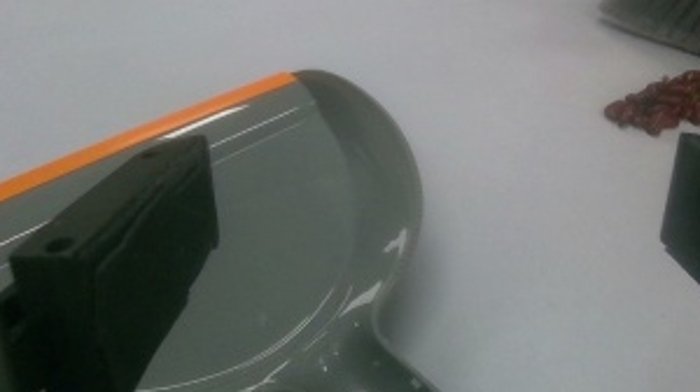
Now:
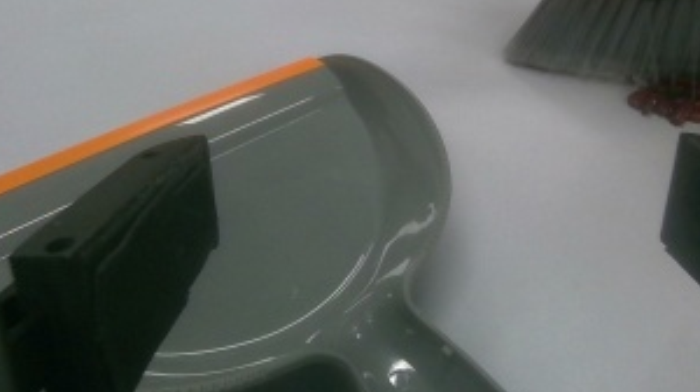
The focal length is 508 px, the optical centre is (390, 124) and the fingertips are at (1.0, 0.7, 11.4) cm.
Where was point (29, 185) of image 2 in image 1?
out of view
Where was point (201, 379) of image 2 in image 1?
out of view
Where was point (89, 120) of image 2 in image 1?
[61, 137]
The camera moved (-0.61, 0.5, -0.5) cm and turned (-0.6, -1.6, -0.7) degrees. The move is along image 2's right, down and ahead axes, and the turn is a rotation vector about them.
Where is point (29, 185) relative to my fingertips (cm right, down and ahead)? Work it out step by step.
In image 1: out of view, so can't triangulate
Estimated depth: about 19.6 cm
Right of the camera: about -14.1 cm
Down from the camera: about 2.4 cm
Offset = (right, down, depth) - fingertips = (-14.1, 2.4, 19.6) - (1.0, 0.7, 11.4) = (-15.1, 1.7, 8.2) cm
Would closing now pinch that exact spot? no
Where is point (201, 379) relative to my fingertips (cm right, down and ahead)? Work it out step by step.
In image 1: out of view, so can't triangulate
Estimated depth: about 15.5 cm
Right of the camera = (x - centre x) * depth / focal length = (201 - 390) * 15.5 / 508 = -5.8 cm
Down from the camera = (y - centre y) * depth / focal length = (379 - 124) * 15.5 / 508 = 7.8 cm
Offset = (right, down, depth) - fingertips = (-5.8, 7.8, 15.5) - (1.0, 0.7, 11.4) = (-6.8, 7.1, 4.1) cm
Would closing now pinch that exact spot? no
